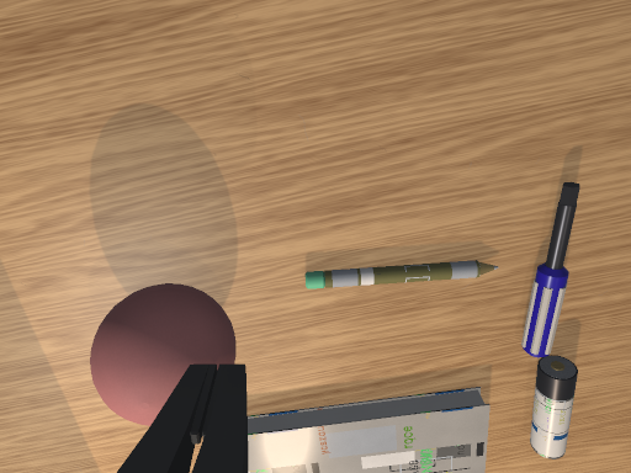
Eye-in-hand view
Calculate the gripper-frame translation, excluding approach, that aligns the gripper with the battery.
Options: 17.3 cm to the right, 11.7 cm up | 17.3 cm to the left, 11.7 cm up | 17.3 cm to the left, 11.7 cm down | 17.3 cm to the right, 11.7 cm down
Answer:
17.3 cm to the right, 11.7 cm down
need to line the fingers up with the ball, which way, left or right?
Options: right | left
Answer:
left
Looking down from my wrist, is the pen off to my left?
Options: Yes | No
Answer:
No
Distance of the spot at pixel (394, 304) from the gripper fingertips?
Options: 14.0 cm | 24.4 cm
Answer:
14.0 cm
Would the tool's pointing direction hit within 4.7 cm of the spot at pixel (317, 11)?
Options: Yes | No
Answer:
No
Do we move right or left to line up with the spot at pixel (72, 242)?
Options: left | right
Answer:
left
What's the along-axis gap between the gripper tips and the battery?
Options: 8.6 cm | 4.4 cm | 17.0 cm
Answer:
8.6 cm
